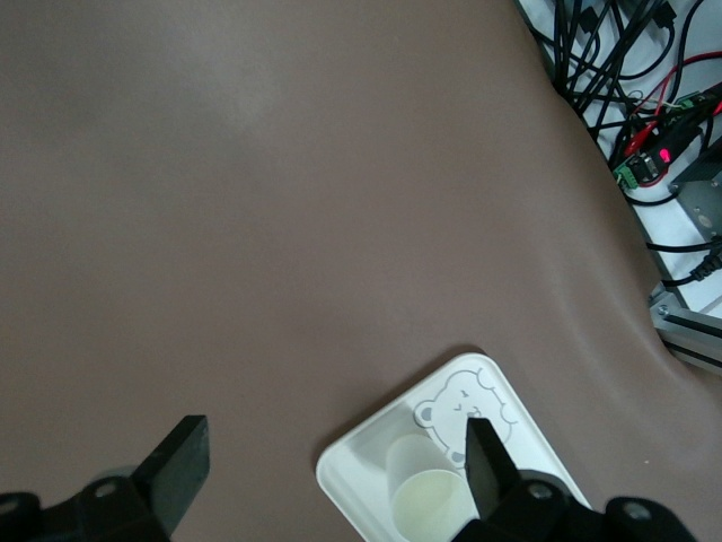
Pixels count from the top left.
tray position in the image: <361, 492>
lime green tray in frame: no
